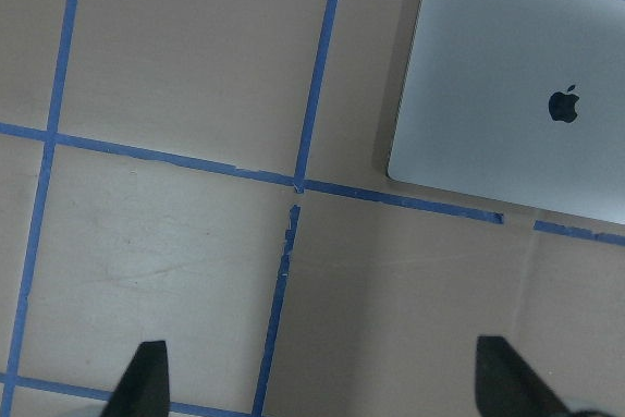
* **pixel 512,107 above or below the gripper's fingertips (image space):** above
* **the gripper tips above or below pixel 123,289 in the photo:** below
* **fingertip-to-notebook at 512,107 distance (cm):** 40.6
